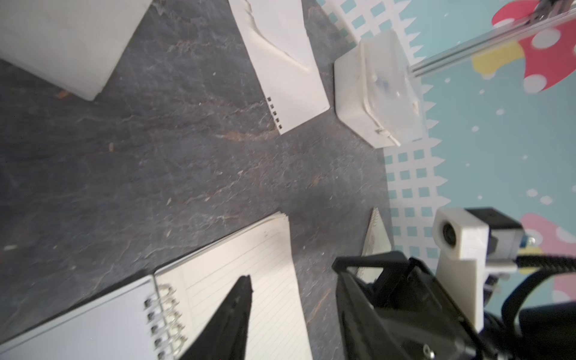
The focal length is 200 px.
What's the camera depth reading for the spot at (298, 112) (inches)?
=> The camera is 13 in from the spot at (298, 112).
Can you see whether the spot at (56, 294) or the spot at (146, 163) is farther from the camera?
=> That would be the spot at (146, 163).
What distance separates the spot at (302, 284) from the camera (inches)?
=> Close to 11 in.
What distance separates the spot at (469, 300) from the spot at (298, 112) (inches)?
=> It's about 11 in.
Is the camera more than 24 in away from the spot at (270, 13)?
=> no
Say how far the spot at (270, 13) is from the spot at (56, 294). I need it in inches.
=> Somewhere around 14 in.
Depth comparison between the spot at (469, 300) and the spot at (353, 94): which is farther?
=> The farther one is the spot at (353, 94).
